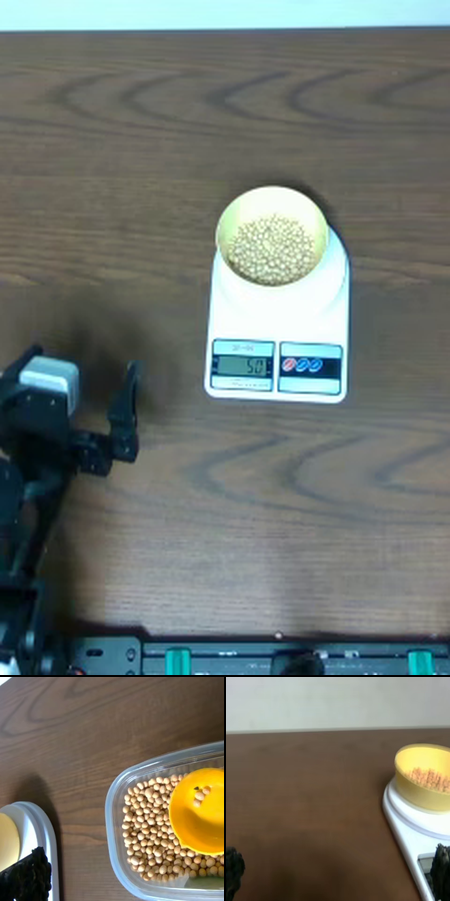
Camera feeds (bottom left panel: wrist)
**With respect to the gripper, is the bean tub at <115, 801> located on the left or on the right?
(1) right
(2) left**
2

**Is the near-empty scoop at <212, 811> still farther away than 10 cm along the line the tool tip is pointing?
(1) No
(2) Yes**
1

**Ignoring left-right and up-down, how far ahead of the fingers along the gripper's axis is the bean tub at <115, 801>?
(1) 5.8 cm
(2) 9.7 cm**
2

